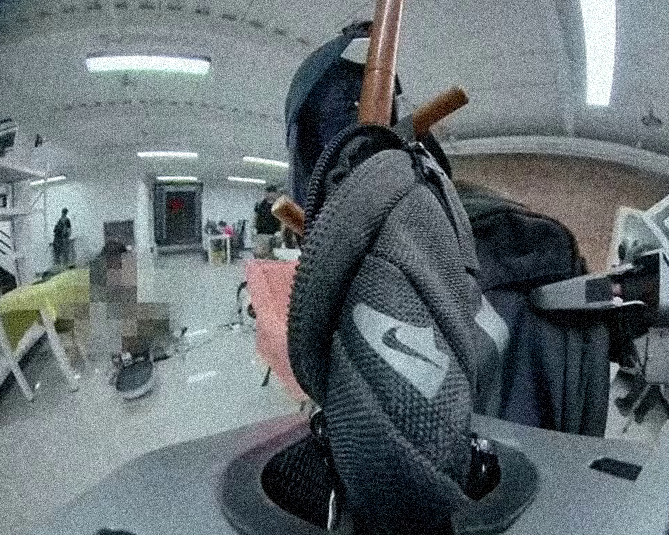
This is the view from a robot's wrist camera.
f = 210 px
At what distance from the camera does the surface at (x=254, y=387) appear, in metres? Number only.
1.36

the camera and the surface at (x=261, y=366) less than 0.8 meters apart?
no

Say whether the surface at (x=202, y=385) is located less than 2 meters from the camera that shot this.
yes

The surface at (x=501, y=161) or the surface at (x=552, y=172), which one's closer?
surface at (x=552, y=172)

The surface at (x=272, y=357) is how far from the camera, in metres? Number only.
1.12

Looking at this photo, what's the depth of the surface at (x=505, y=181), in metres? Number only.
2.37

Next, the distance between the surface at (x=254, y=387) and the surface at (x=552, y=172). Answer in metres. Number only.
4.03

